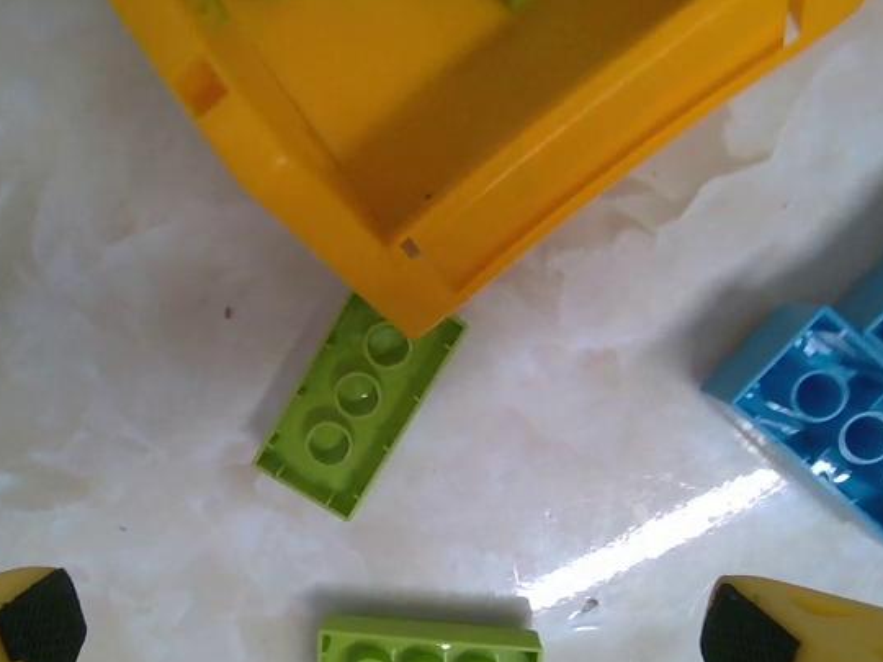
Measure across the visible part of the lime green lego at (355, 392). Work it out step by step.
True size ≈ 3.1 cm
Opposite edges: (311, 366), (407, 423)
Size in the image = √((407 - 311)² + (423 - 366)²) = 112 px
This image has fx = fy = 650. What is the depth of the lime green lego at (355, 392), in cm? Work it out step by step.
Distance from the camera = focal length · true size / size in the image = 650 · 3.1 / 112 = 18.0 cm
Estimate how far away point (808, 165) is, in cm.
16.7
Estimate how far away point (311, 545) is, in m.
0.20
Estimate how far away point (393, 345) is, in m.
0.17
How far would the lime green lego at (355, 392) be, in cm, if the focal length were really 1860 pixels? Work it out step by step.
Distance from the camera = focal length · true size / size in the image = 1860 · 3.1 / 112 = 51.5 cm
